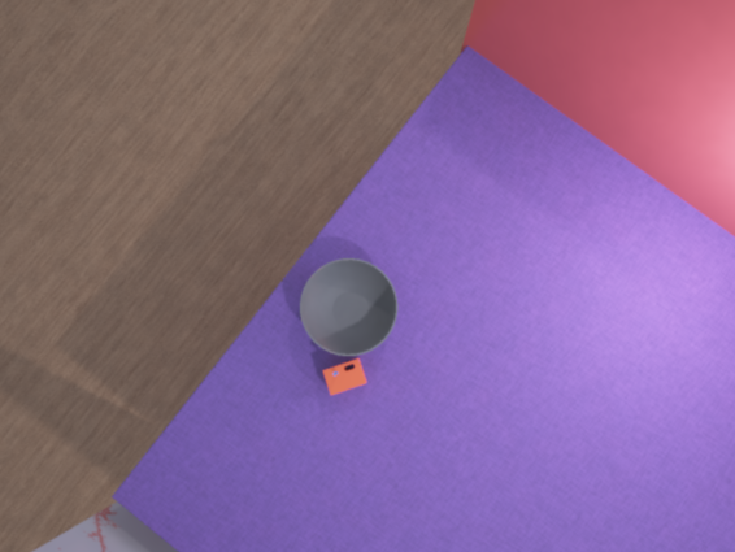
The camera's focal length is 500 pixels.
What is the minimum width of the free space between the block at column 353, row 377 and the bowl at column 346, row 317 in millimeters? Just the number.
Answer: 10
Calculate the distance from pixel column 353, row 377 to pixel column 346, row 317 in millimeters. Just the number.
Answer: 123
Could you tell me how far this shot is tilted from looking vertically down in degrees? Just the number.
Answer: 8
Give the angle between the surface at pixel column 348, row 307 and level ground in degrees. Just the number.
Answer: 0
